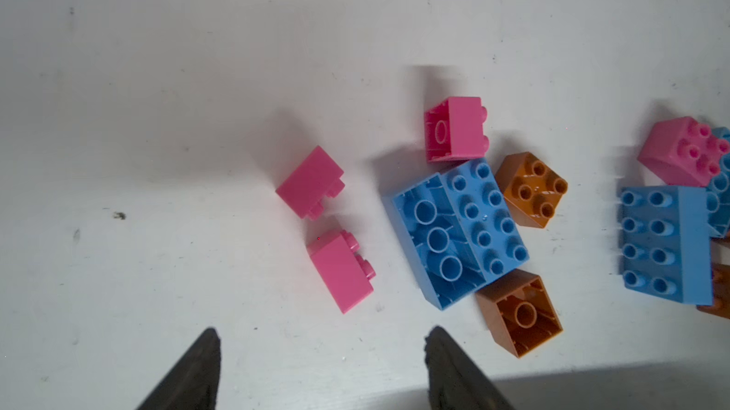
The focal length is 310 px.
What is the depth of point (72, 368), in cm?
16.6
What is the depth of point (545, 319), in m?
0.179
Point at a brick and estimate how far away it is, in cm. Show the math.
Position in the image: (456, 231)
Edge pixels: (406, 255), (508, 210)
Span in the image = √((508 - 406)² + (255 - 210)²) = 111 px
Actual span ≈ 6.6 cm
Distance = focal length × actual span / span in the image = 310 × 6.6 / 111 = 18.4 cm
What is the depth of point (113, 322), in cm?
17.0
